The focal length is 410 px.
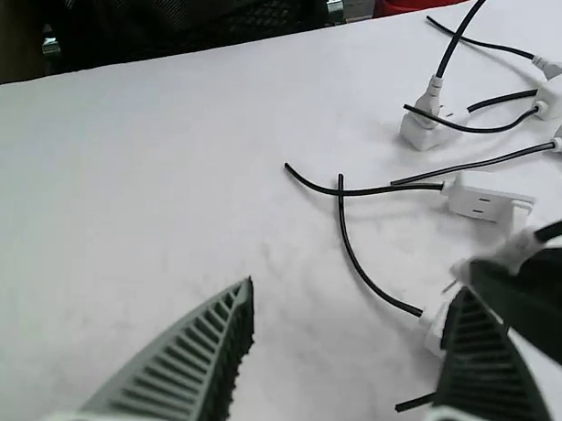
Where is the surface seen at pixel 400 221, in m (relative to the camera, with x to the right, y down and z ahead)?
(0.086, 0.008, 0.299)

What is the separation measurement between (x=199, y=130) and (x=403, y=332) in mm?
248

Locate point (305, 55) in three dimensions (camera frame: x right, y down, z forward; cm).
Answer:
(2.6, -16.7, 44.8)

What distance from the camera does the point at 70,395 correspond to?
9.20 inches

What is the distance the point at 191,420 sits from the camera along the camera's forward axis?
0.258ft

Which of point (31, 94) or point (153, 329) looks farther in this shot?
point (31, 94)

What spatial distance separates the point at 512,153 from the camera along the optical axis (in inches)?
12.94

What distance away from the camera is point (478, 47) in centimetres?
43.5

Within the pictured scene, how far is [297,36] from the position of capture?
1.554 feet

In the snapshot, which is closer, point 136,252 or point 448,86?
point 136,252

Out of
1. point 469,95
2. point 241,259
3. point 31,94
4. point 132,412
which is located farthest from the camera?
point 31,94

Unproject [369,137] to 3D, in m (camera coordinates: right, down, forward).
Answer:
(0.076, -0.063, 0.359)

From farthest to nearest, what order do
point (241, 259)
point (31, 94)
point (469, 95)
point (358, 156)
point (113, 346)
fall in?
point (31, 94), point (469, 95), point (358, 156), point (241, 259), point (113, 346)

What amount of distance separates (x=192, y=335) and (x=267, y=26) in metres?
0.767

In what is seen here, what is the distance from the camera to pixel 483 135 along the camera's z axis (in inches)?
13.81

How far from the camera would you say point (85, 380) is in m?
0.239

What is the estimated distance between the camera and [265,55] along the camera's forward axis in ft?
1.489

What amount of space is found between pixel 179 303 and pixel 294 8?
0.659 meters

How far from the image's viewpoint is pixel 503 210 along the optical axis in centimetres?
28.0

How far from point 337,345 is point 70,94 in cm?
37.2

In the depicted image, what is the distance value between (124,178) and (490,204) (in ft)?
0.920

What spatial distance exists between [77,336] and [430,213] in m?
0.251
